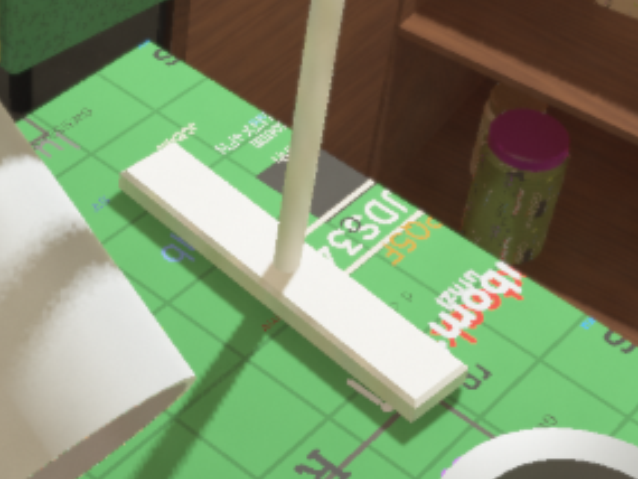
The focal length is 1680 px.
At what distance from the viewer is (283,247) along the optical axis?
0.635 metres

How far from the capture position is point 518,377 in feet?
2.088

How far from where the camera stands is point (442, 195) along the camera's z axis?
5.577ft

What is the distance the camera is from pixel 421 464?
601 mm

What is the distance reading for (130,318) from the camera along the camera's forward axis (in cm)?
42.7

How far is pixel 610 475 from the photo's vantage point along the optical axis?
0.551 meters
